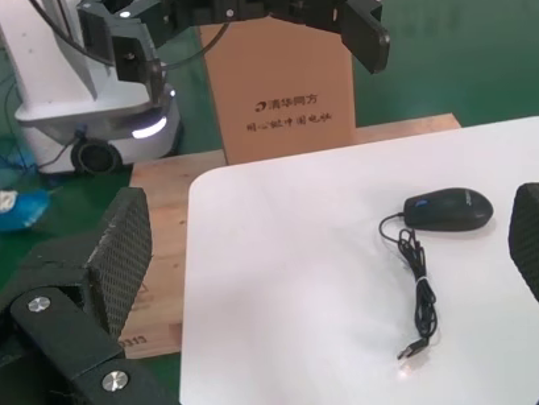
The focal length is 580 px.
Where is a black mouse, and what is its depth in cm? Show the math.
Pixel: (448, 206)
Edges: (403, 209), (493, 209)
Span in the image = 493 − 403 = 90 px
True span ≈ 10.3 cm
Depth = focal length × true span ÷ span in the image = 580 × 10.3 ÷ 90 = 66.4 cm
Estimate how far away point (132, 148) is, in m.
2.218
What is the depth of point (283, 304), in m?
0.586
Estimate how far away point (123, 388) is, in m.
0.079
